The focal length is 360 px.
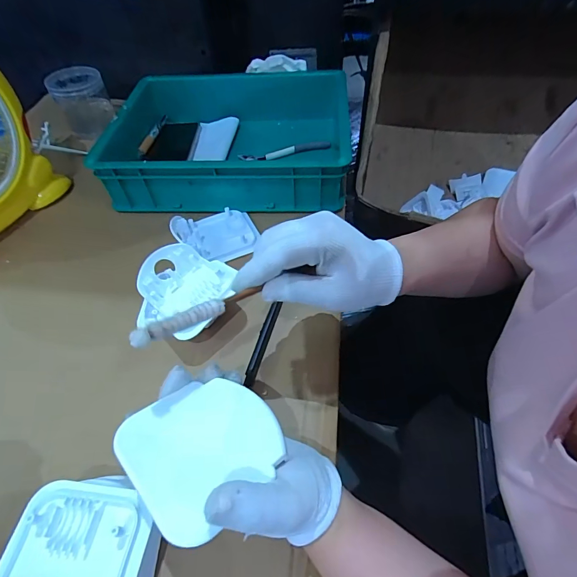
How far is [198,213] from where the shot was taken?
506mm

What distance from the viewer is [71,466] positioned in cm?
31.1

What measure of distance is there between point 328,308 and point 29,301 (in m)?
0.37

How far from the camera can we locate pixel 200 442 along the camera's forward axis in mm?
229

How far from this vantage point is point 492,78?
821mm

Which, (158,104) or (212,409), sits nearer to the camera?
(212,409)

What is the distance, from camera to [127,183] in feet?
1.58

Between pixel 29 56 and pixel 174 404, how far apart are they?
749 millimetres

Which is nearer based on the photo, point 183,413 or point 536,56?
point 183,413

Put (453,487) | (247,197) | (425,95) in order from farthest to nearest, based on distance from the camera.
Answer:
(425,95), (453,487), (247,197)

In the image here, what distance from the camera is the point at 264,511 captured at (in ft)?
0.64

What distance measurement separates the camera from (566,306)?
0.733 ft

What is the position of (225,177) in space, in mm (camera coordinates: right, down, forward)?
(-78, -140, 456)

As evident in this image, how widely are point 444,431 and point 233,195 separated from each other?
714mm

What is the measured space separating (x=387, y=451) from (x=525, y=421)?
63.5 cm

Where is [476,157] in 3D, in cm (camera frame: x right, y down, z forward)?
(44.2, -30.8, 85.6)

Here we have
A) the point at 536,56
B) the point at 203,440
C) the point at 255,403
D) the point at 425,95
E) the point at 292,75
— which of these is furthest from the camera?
the point at 425,95

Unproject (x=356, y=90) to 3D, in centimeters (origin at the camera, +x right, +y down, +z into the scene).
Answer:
(25.9, -75.3, 138.3)

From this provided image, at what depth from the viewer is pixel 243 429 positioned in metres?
0.24

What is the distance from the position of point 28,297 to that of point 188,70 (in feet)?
1.77

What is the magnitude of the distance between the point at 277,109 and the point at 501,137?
1.788 ft

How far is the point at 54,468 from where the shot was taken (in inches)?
12.21

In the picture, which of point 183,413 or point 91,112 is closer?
point 183,413
